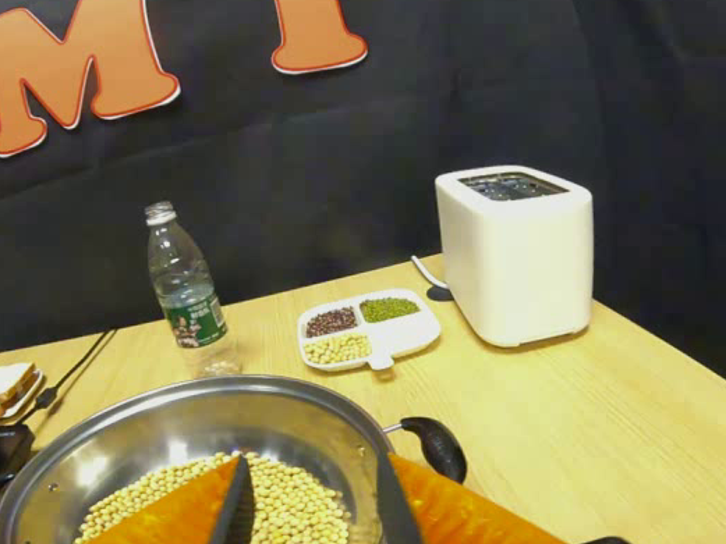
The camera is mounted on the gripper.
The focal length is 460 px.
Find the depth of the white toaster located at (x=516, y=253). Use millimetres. 367 mm or so.
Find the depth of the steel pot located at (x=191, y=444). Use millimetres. 313 mm or so.
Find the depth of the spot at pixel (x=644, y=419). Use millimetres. 273 mm or so.
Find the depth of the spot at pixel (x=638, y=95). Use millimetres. 684 mm or so.
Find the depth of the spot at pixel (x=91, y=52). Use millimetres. 538 mm or so.
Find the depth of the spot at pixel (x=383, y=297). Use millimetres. 557 mm or so.
